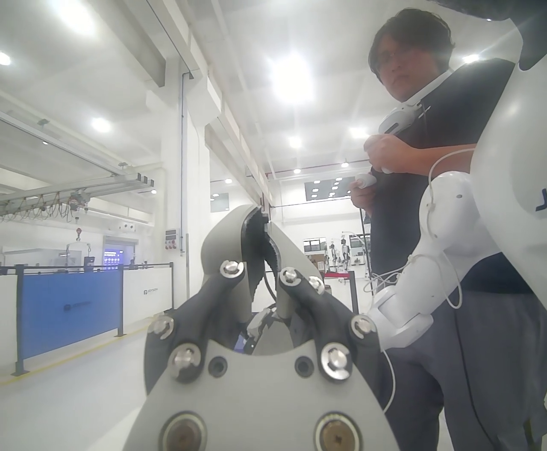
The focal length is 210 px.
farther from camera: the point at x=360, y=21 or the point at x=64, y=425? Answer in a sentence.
Between the point at x=64, y=425 and the point at x=360, y=21, the one that lies farther from the camera is the point at x=360, y=21.
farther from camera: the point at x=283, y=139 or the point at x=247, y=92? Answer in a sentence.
Between the point at x=247, y=92 and the point at x=283, y=139, the one that lies farther from the camera is the point at x=283, y=139.
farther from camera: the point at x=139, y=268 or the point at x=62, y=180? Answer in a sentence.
Between the point at x=62, y=180 and the point at x=139, y=268, the one that lies farther from the camera is the point at x=62, y=180.
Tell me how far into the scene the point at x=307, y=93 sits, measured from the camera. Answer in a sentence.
The photo places the point at x=307, y=93 at a depth of 20.8 feet.
